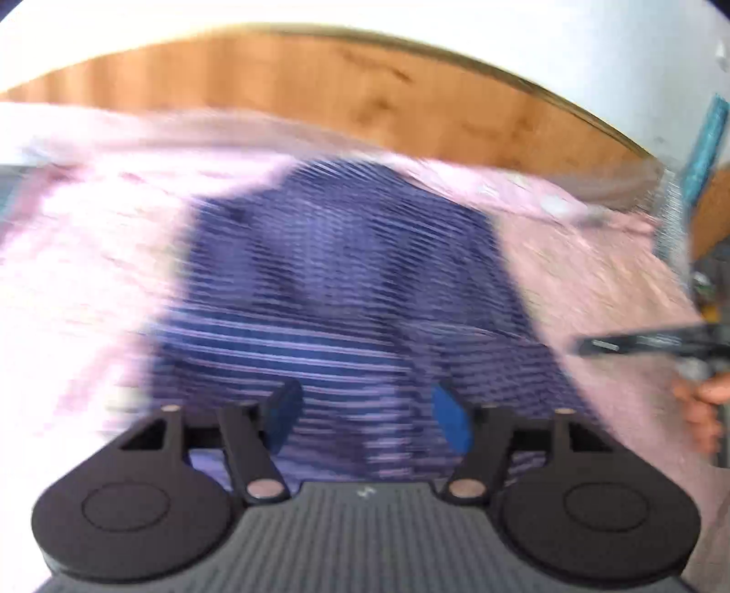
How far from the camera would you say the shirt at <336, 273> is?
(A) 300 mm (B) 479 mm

(A)

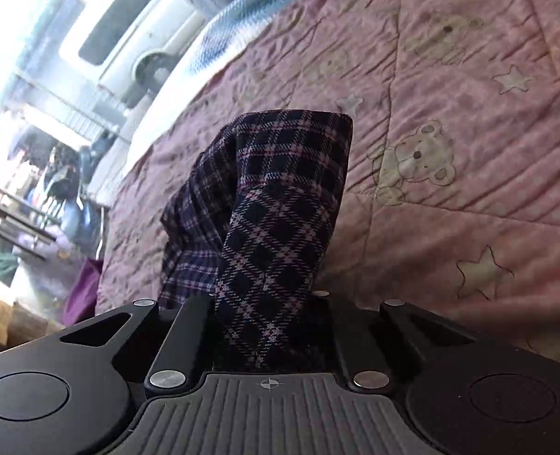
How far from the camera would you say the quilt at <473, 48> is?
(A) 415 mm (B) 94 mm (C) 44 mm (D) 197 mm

(D)

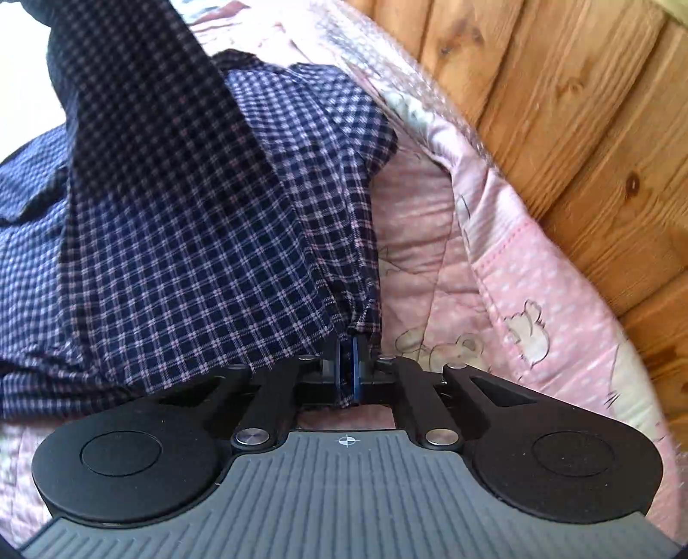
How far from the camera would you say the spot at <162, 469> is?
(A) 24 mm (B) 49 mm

(B)

